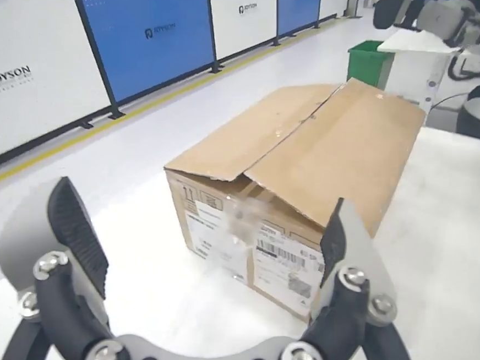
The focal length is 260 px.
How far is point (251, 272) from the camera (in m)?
0.334
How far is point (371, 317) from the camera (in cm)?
7.5
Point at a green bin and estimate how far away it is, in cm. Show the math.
Location: (364, 56)
Edge pixels: (348, 55), (390, 68)
Size in the image = √((390 − 348)² + (68 − 55)²) = 44 px
Actual size ≈ 29.6 cm
Distance = focal length × actual size / size in the image = 260 × 29.6 / 44 = 174.9 cm
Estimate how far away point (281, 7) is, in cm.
333.2
